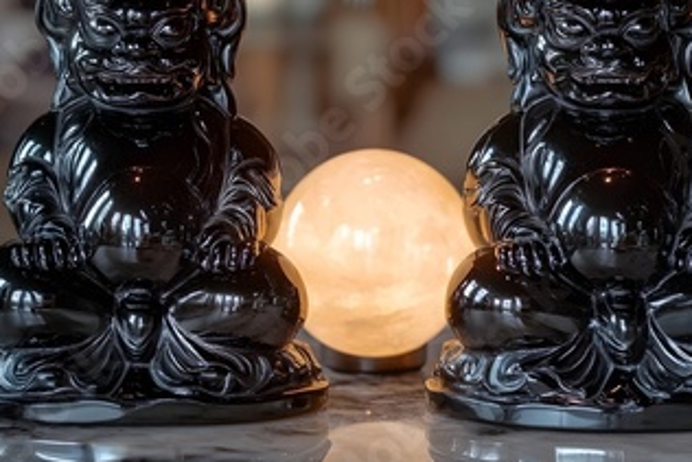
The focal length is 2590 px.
> Determine the physical width of the warm glowing lamp at (375, 255). A rough figure will do. Write numbers in words.
seventy-seven millimetres
